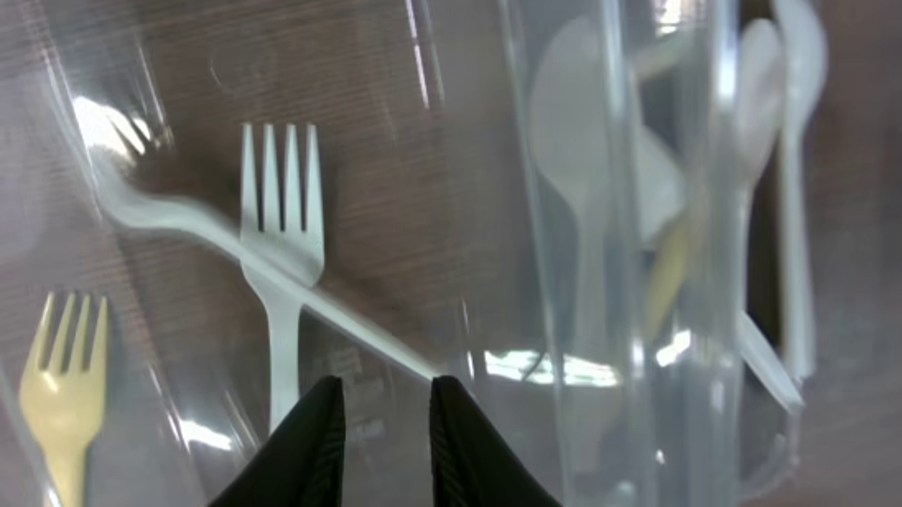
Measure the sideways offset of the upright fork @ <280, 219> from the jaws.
Roughly 3.7 centimeters to the left.
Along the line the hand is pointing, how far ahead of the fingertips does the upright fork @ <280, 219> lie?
9.1 centimeters in the pointing direction.
